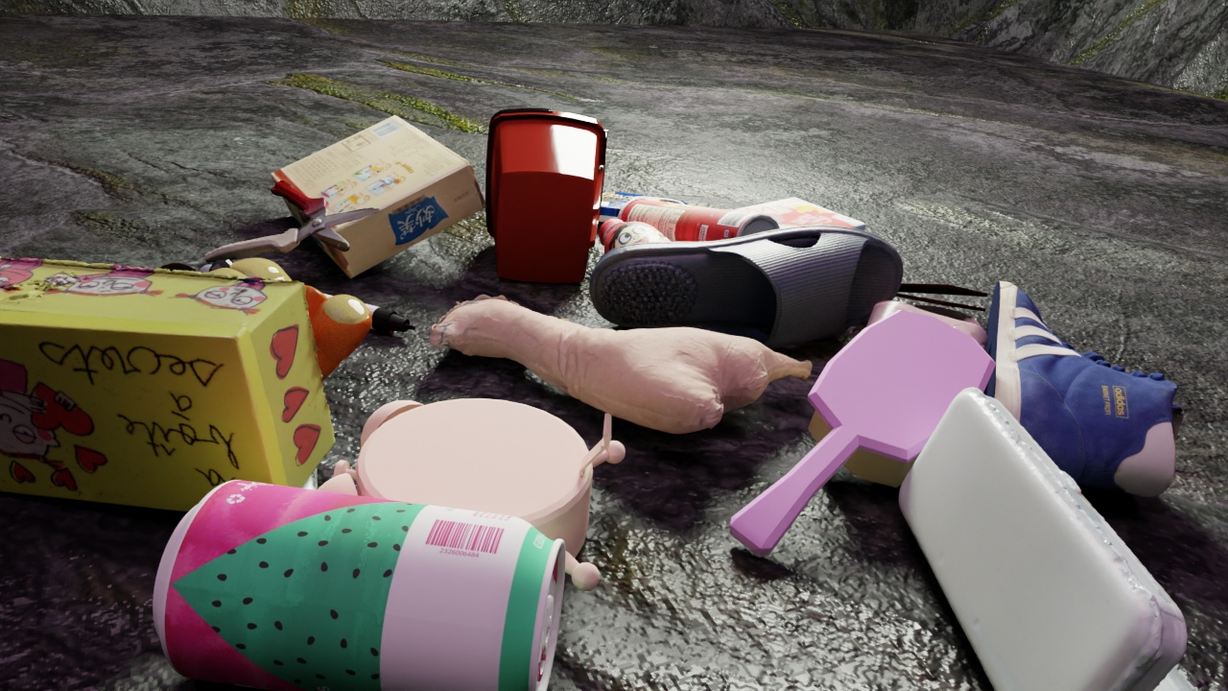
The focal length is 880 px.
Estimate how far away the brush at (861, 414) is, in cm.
57.0
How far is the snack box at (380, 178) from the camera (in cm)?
90.1
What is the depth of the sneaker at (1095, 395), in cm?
63.8
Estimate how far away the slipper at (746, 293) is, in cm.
73.2
